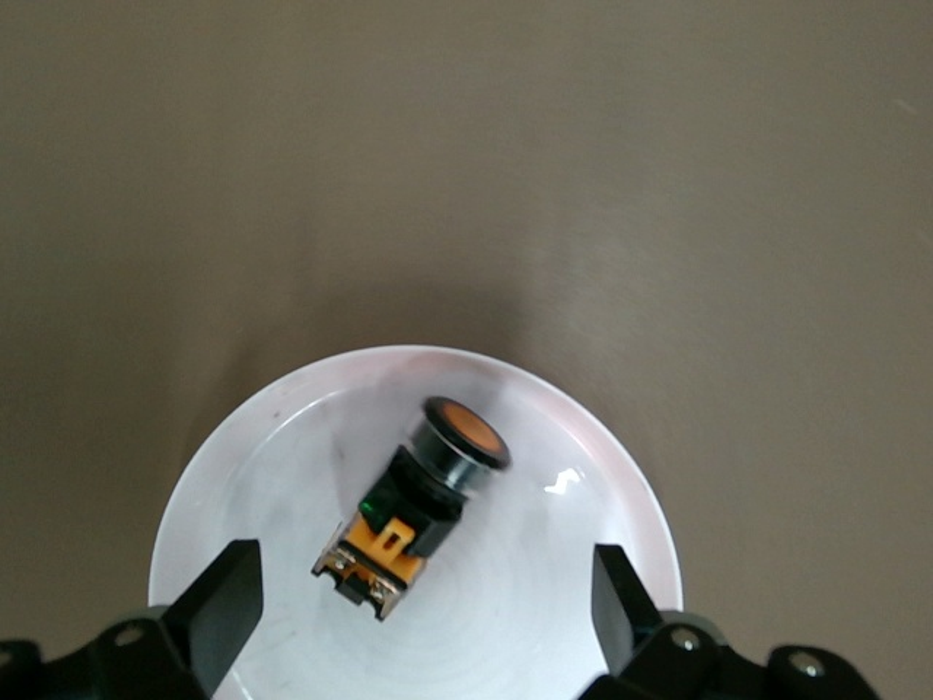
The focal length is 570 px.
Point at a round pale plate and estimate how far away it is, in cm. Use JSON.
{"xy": [493, 626], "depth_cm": 21.1}
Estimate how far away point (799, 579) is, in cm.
20.8
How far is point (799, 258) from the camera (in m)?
0.20
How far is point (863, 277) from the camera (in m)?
0.20
